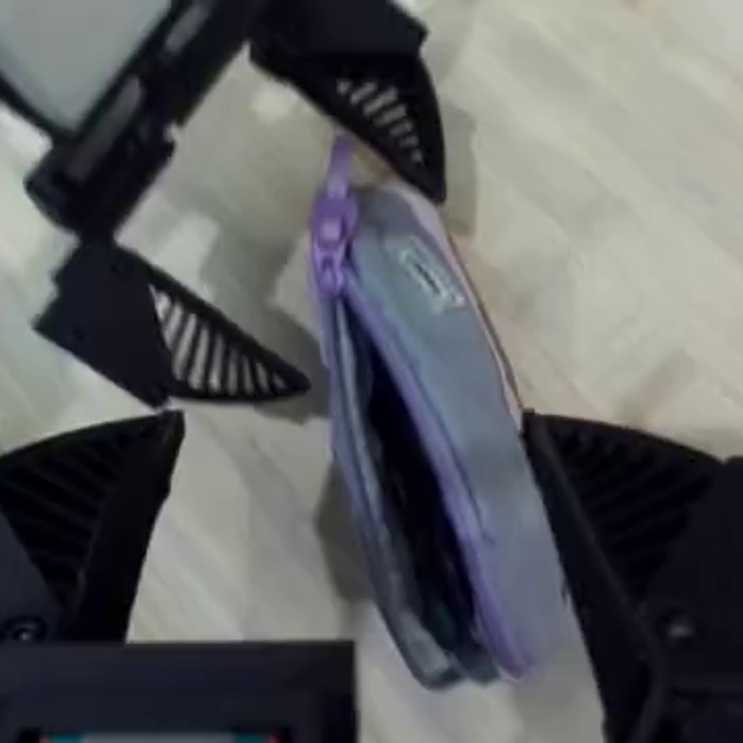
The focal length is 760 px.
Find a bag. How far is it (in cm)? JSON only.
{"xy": [490, 576], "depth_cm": 25.6}
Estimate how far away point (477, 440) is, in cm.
27.2
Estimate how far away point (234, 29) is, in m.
0.254
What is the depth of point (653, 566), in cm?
12.3
